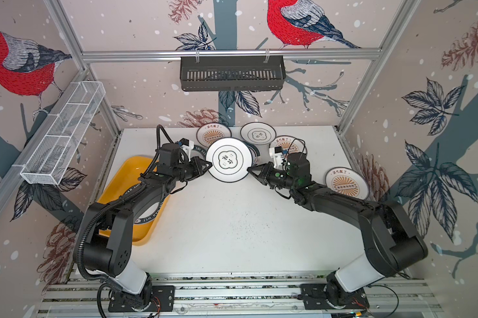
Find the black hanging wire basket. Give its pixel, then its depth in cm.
(197, 73), 95.2 cm
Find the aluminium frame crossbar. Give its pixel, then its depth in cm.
(194, 54), 91.1 cm
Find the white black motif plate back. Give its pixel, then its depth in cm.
(255, 133), 119.9 cm
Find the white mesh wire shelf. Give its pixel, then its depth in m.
(50, 159), 0.719 m
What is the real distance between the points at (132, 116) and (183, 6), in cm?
59.3
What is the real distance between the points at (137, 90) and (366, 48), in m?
0.979
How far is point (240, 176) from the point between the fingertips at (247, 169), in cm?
4.1
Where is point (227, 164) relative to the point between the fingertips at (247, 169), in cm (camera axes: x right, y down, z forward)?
-7.6, -1.6, 1.3
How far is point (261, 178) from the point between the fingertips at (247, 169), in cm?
9.7
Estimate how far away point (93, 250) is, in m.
0.456
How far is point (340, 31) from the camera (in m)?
0.904
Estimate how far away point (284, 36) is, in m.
0.924
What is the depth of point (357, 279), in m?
0.579
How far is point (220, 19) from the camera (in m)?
0.871
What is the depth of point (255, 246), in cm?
85.5
